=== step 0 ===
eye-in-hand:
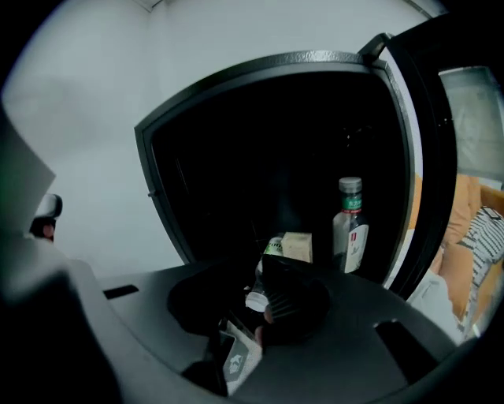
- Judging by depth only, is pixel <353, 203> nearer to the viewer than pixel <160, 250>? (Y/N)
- Y.
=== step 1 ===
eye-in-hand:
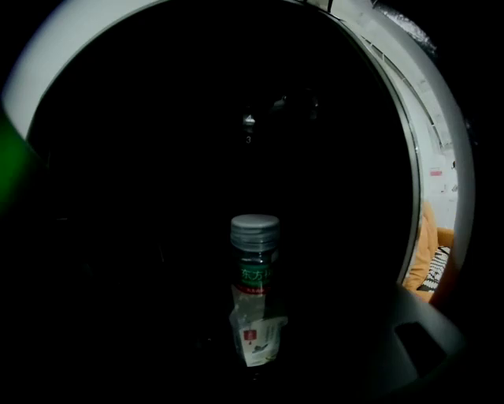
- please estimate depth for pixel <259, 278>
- 8.2 centimetres.
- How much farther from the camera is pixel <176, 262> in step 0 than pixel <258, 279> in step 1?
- 38.8 centimetres.
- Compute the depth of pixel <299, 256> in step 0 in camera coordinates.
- 20.6 centimetres.
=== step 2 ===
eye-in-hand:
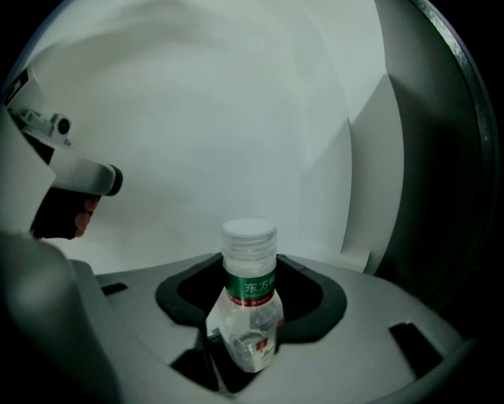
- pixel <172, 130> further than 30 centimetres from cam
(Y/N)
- N.
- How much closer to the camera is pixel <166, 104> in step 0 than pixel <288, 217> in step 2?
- 27.3 centimetres.
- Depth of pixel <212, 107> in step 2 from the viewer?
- 19.8 centimetres.
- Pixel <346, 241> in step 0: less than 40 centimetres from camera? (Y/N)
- Y.
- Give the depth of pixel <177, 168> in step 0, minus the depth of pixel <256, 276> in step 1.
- 7.8 centimetres.
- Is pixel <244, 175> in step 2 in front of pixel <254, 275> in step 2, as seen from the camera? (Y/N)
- N.
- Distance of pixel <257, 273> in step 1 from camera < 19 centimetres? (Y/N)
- Y.
